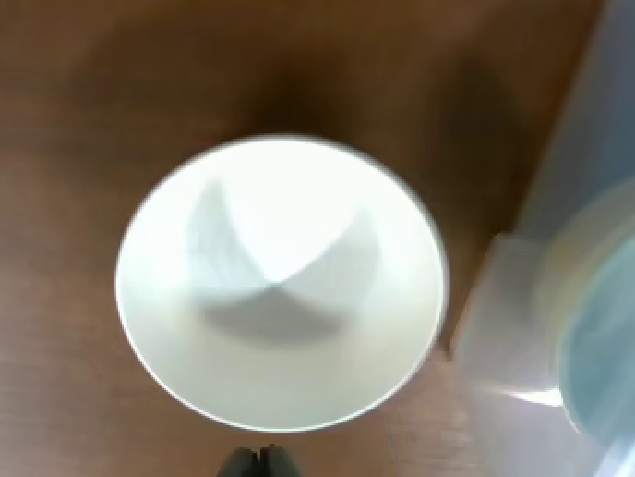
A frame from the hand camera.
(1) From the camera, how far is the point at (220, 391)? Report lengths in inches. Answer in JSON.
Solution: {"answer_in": 9.6}
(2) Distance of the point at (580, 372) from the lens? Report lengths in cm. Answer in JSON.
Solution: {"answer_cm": 21.6}
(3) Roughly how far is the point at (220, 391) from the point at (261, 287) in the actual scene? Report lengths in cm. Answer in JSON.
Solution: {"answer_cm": 4.9}
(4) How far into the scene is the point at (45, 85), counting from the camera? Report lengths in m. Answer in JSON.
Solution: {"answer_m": 0.231}
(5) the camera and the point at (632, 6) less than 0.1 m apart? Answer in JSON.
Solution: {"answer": false}
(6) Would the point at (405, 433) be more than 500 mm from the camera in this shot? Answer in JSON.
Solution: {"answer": false}
